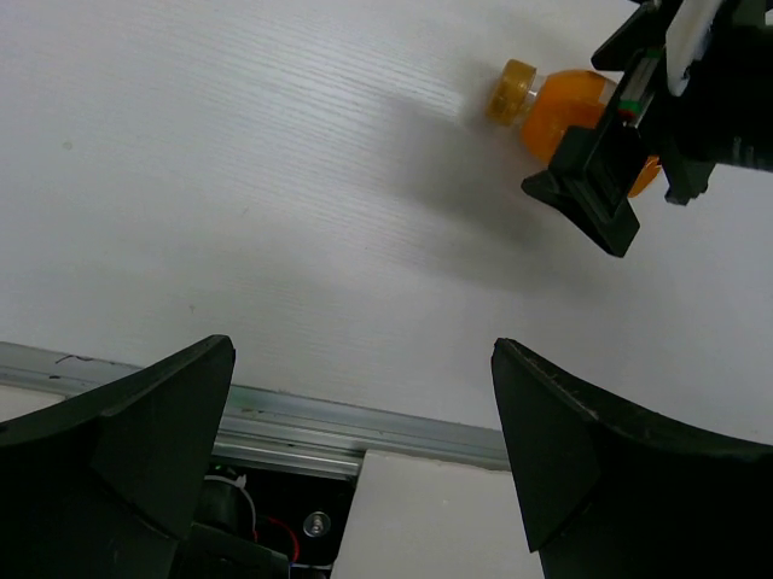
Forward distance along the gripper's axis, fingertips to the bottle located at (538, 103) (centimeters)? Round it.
21 centimeters
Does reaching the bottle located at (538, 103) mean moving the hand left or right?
Right
